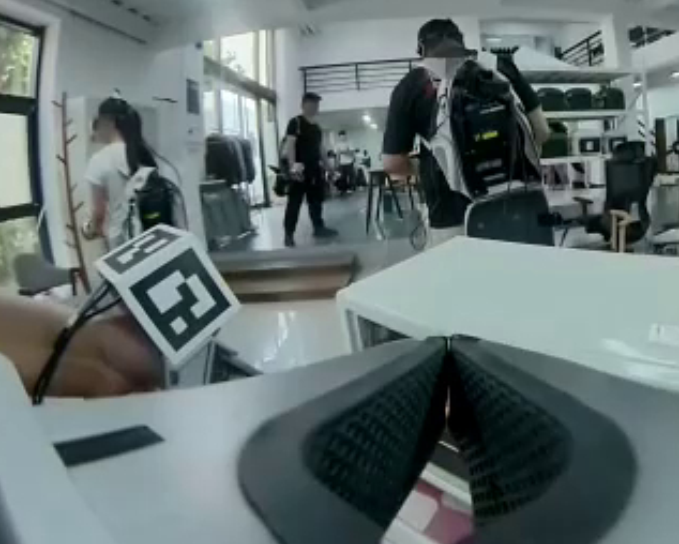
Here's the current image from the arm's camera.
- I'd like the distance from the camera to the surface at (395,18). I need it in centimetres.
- approximately 242 cm
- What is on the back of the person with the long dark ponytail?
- A dark backpack is on that person's back.
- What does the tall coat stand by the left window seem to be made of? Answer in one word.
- Wood
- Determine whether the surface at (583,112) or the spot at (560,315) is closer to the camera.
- the spot at (560,315)
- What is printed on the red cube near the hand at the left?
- The cube is white, not red, and it has black square marker patterns printed on it.
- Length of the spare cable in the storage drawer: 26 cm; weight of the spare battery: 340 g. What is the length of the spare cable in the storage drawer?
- The spare cable in the storage drawer is 26 cm long.
